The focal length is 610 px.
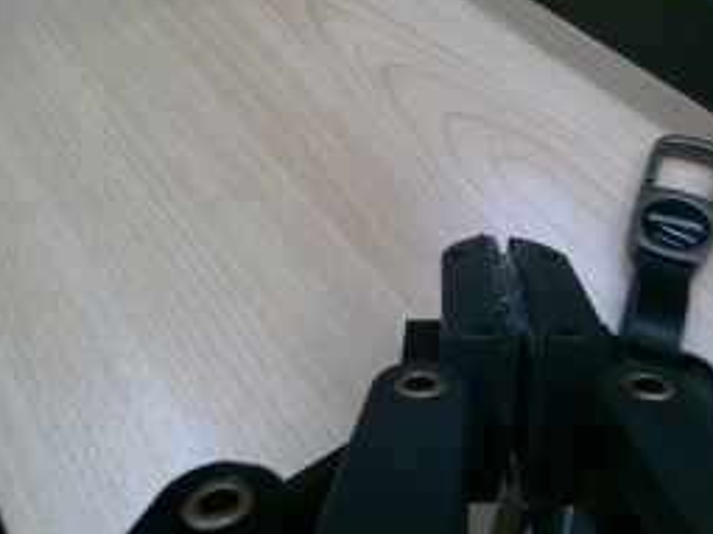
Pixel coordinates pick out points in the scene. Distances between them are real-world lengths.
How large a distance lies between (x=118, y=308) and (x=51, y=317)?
0.016 m

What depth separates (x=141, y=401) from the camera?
141 millimetres

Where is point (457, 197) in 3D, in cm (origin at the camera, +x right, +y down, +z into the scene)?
(2.7, -1.8, 15.6)

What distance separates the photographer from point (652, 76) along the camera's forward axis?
0.167 m

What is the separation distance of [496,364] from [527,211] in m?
0.081

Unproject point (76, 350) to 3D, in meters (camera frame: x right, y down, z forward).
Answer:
(-0.063, 0.019, 0.151)

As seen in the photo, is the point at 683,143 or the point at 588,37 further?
the point at 588,37

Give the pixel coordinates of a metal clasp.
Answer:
[680, 205]

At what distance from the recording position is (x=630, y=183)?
14.9 centimetres

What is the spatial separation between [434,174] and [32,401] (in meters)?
0.108

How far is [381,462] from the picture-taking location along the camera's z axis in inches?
2.38

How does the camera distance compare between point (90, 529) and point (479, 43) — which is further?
point (479, 43)

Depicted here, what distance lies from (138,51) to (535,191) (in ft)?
0.457

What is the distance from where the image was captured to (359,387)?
0.436 ft

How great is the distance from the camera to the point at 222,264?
0.157 metres

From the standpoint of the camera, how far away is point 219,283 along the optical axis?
154mm

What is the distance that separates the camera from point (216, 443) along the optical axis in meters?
0.132

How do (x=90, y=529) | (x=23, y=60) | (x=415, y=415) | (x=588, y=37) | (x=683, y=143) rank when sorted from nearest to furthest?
(x=415, y=415)
(x=90, y=529)
(x=683, y=143)
(x=588, y=37)
(x=23, y=60)
